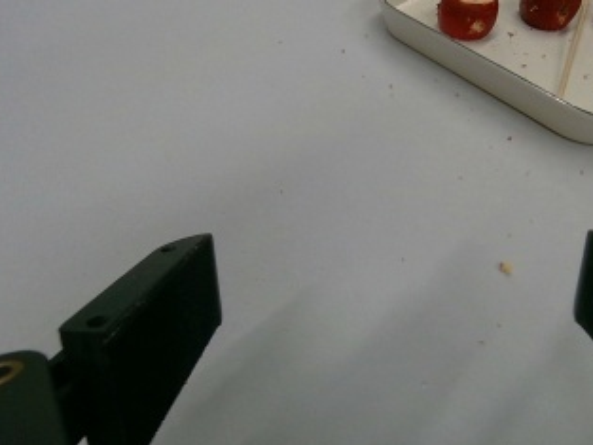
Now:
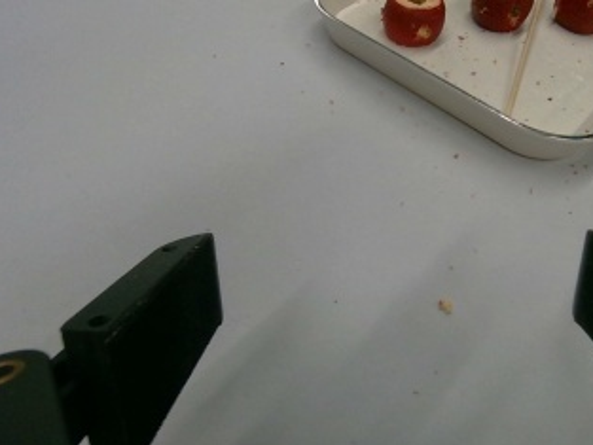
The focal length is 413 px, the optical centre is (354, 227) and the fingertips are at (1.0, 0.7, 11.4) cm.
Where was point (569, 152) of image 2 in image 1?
out of view
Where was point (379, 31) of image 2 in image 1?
[434, 24]
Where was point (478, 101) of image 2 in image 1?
[531, 84]
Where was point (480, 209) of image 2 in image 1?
[533, 186]
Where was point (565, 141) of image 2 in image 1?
out of view
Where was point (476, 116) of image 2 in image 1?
[529, 101]
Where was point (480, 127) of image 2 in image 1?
[532, 113]
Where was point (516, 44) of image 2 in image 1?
[563, 41]
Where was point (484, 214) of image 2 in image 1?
[537, 191]
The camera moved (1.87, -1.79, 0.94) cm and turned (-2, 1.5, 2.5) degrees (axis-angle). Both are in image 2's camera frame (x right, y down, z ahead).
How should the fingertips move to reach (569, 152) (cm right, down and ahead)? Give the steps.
In image 1: out of view, so can't triangulate
Estimated depth ~ 15.5 cm
Right of the camera = (x - centre x) * depth / focal length = (569 - 354) * 15.5 / 413 = 8.1 cm
Down from the camera = (y - centre y) * depth / focal length = (152 - 227) * 15.5 / 413 = -2.8 cm
From the fingertips = (right, down, depth) - fingertips = (8.1, -2.8, 15.5) - (1.0, 0.7, 11.4) = (7.1, -3.5, 4.1) cm
Between the fingers? no
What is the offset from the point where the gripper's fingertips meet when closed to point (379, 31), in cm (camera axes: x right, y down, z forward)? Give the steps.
In image 1: (434, 24)
Lens distortion: small
Without the rotation = (434, 24) rotated by (2, -1.5, -2.5) degrees = (415, 4)
Parallax in x = 415 - 379 = 36 px
Pixels from centre = 415 - 354 = 61 px
Depth = (focal length * move right - pixels from centre * move ahead) / parallax = (413 * 1.87 - 61 * 0.94) / 36 = (772.31 - 57.34) / 36 = 714.97 / 36 = 19.9 cm
Right of the camera = (x - centre x) * depth / focal length = (379 - 354) * 19.9 / 413 = 1.2 cm
Down from the camera = (y - centre y) * depth / focal length = (31 - 227) * 19.9 / 413 = -9.4 cm
From the fingertips = (right, down, depth) - fingertips = (1.2, -9.4, 19.9) - (1.0, 0.7, 11.4) = (0.2, -10.1, 8.5) cm
Between the fingers? no
